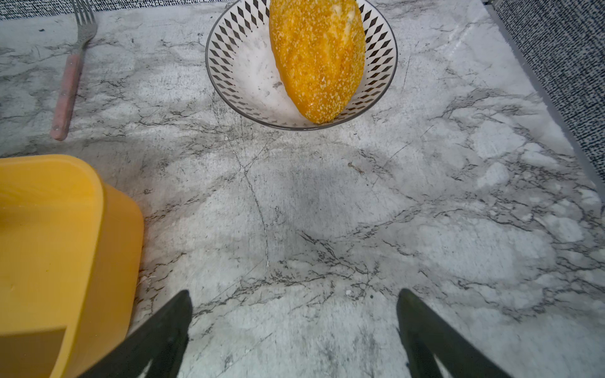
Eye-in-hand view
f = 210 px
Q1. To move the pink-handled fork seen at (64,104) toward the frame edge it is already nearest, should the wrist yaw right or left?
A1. right

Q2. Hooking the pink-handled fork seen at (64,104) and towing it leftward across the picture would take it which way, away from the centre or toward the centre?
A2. away from the centre

